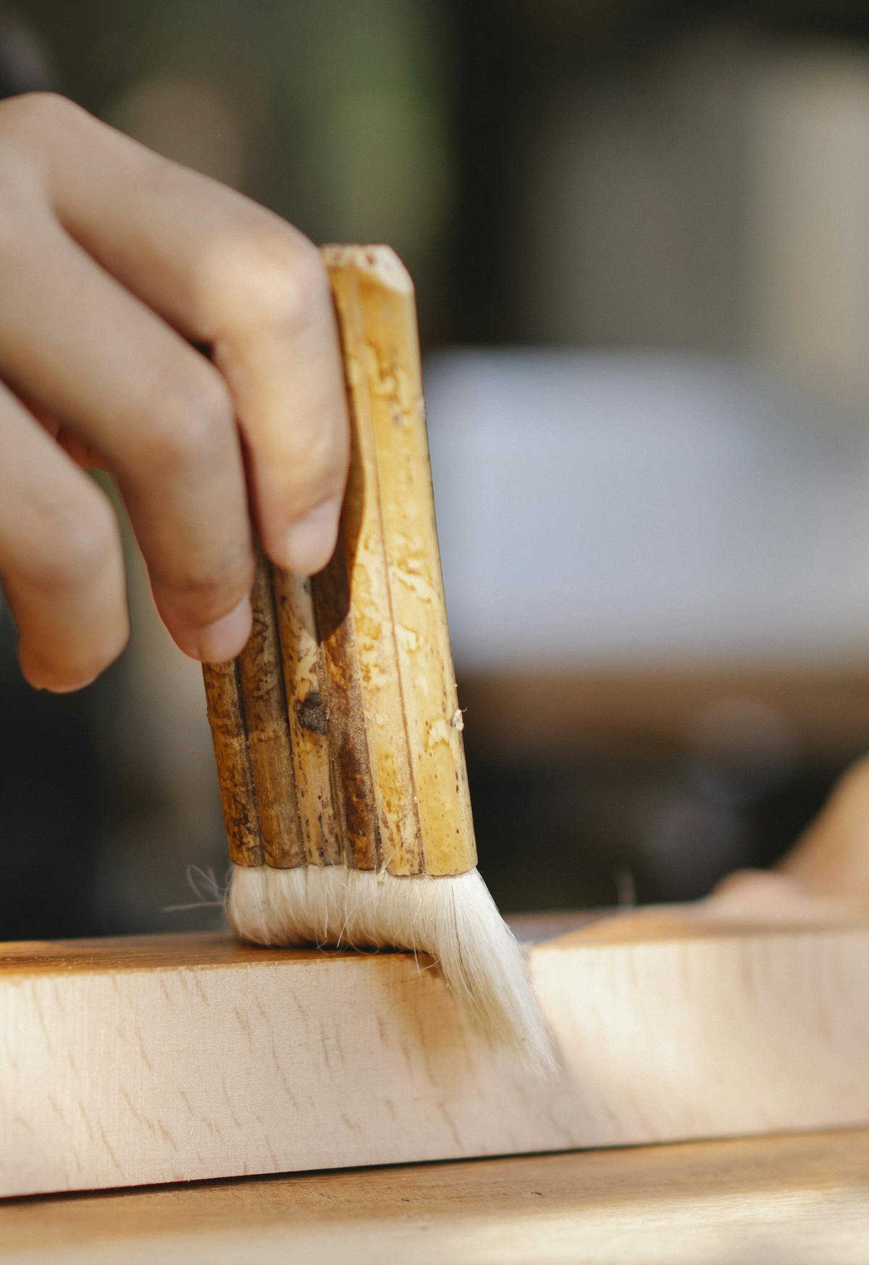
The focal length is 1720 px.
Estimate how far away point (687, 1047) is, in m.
0.314
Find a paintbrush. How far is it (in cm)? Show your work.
Position in the image: (363, 708)
Edges: (344, 247), (376, 942)
Span in the image = √((376 - 344)² + (942 - 247)²) = 696 px
Real span ≈ 11.5 cm
Depth = focal length · real span / span in the image = 1720 · 11.5 / 696 = 28.4 cm
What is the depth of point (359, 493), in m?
0.275
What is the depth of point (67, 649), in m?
0.259
